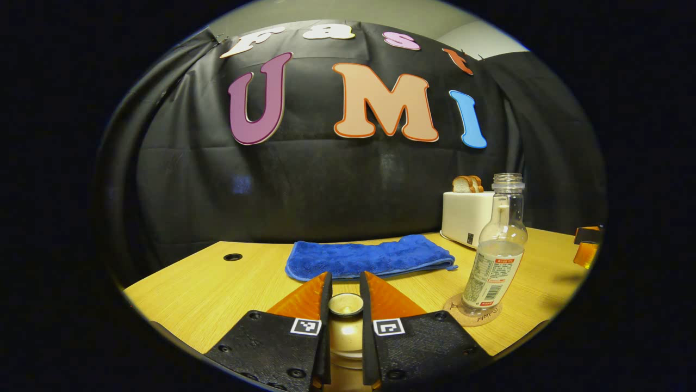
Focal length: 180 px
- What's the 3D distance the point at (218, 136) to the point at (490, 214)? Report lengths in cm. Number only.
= 80.1
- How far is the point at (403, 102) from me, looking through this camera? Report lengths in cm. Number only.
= 44.4
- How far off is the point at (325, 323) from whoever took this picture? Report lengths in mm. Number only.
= 68
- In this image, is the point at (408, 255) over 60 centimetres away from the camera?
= No
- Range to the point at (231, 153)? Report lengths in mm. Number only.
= 431
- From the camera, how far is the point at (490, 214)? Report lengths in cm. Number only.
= 29.7
